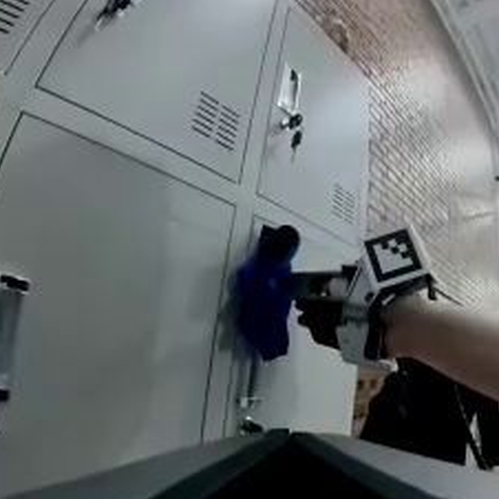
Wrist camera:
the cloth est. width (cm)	7.5
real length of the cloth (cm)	16.9
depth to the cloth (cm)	40.8
